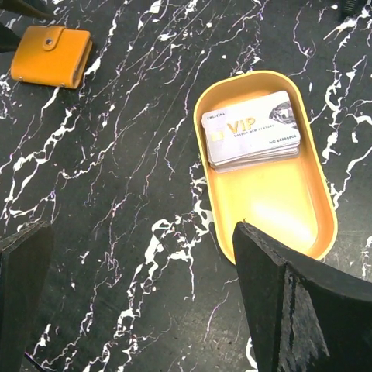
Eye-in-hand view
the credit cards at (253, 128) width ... 0.062 meters.
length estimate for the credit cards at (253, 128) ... 0.087 meters.
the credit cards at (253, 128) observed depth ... 0.329 meters.
